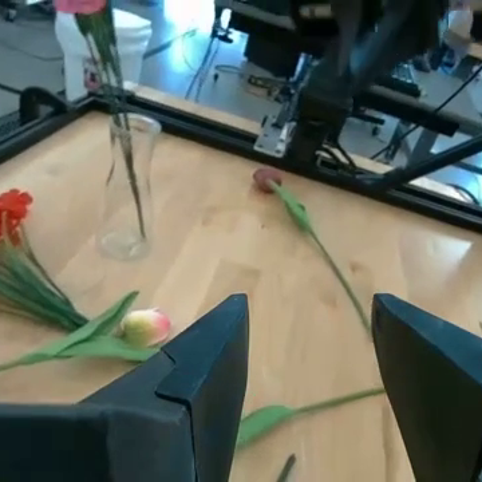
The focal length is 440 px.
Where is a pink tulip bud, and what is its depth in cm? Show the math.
Pixel: (146, 323)
Edges: (121, 330), (170, 325)
Size in the image = √((170 − 121)² + (330 − 325)²) = 49 px
Physical size ≈ 4.1 cm
Depth = focal length × physical size / size in the image = 440 × 4.1 / 49 = 36.8 cm
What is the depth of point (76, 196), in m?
0.528
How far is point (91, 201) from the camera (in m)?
0.529
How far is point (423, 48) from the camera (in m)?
0.315
